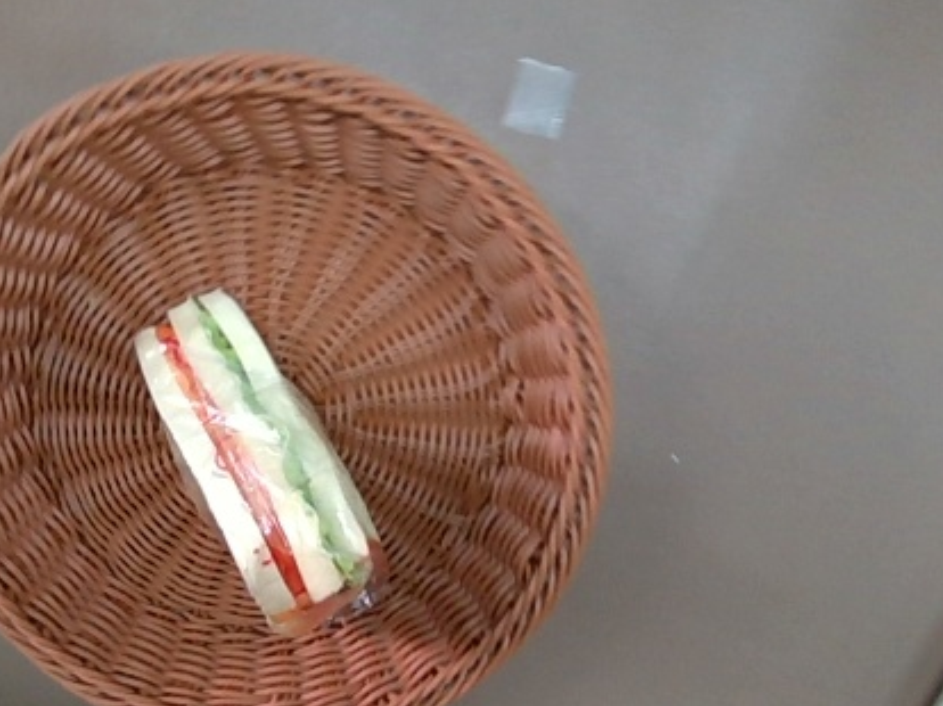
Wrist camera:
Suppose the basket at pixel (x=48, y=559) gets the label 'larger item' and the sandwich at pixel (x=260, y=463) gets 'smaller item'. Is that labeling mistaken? no
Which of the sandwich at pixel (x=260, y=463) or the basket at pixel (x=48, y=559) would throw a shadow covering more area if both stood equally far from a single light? the basket
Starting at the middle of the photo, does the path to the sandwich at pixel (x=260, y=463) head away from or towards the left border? towards
